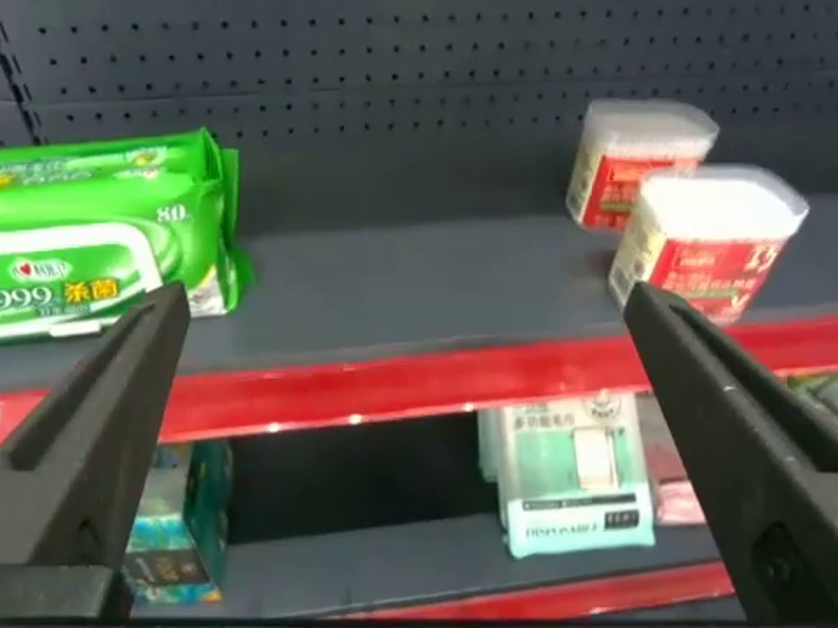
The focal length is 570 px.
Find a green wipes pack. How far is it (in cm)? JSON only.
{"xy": [16, 238], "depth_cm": 29.5}
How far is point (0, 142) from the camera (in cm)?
52.3
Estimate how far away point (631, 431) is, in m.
0.688
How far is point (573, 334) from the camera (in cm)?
35.7
